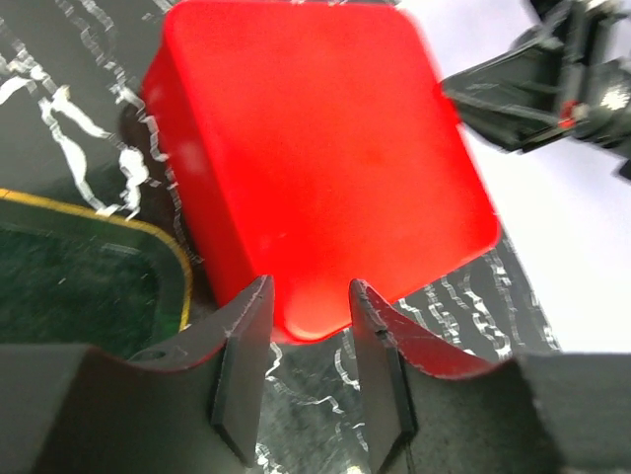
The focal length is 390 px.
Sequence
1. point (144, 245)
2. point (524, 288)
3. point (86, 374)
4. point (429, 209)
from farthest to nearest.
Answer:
point (524, 288) > point (429, 209) > point (144, 245) > point (86, 374)

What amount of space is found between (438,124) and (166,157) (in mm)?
182

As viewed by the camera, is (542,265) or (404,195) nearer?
(404,195)

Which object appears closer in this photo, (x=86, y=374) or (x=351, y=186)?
(x=86, y=374)

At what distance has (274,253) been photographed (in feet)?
0.615

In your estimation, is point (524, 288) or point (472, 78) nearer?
point (472, 78)

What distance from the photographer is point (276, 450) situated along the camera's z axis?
239 mm

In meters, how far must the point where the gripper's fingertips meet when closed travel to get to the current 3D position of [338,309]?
0.054

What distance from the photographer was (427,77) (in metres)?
0.274

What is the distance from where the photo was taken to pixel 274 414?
243 millimetres

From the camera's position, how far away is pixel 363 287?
133mm

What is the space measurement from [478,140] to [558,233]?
0.511ft

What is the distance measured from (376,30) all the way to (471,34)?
246mm

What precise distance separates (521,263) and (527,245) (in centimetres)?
2.9

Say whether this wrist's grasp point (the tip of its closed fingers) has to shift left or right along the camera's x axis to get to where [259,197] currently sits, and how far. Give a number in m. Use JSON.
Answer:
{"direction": "left", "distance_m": 0.026}

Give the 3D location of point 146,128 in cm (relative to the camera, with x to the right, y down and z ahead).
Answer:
(-10.1, -6.6, 22.6)

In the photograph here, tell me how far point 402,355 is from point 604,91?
0.303 m

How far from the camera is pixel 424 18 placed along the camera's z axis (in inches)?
17.91

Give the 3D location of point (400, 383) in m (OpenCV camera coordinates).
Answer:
(0.015, 0.025, 0.067)

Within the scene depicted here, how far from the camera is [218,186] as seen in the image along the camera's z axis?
0.185 meters

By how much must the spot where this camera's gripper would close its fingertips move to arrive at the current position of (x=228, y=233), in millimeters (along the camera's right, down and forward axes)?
(-42, -23, 41)

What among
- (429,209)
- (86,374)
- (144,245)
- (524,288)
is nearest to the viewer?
(86,374)

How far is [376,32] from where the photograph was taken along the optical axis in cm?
25.7

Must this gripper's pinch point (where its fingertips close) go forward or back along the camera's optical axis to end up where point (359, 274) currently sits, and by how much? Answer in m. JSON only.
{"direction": "forward", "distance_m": 0.061}

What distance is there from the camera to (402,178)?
0.241 metres

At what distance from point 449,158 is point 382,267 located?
10.2 centimetres

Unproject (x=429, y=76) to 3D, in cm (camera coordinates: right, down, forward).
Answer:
(8.1, -11.8, 27.4)
